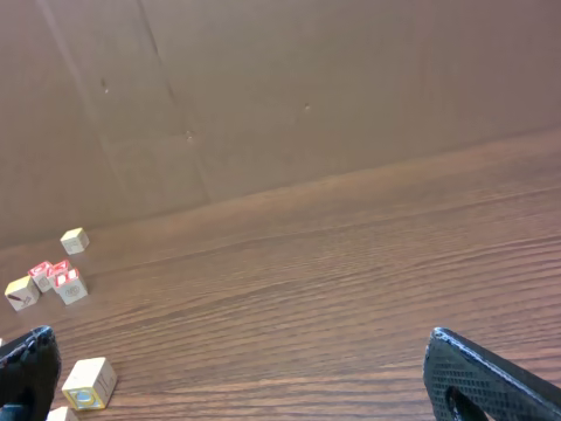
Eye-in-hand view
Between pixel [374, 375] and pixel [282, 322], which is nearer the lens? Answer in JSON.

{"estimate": "pixel [374, 375]"}

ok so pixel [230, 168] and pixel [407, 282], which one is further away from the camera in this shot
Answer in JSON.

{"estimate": "pixel [230, 168]"}

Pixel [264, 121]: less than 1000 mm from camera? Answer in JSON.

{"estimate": true}

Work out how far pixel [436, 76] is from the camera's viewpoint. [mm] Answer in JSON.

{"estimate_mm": 553}

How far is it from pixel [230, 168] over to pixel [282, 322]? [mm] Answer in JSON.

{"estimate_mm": 325}

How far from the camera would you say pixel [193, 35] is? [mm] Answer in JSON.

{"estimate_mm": 527}

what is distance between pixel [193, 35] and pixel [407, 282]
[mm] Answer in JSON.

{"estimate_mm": 428}

